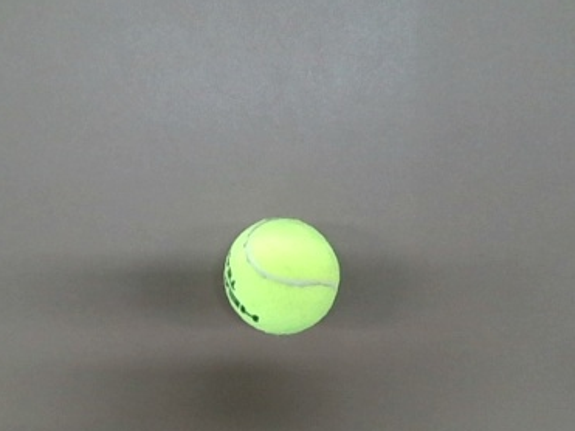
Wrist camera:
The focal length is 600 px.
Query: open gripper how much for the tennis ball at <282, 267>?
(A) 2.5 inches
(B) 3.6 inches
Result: A
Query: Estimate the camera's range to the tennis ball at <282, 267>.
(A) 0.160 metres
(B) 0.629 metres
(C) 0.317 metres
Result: C
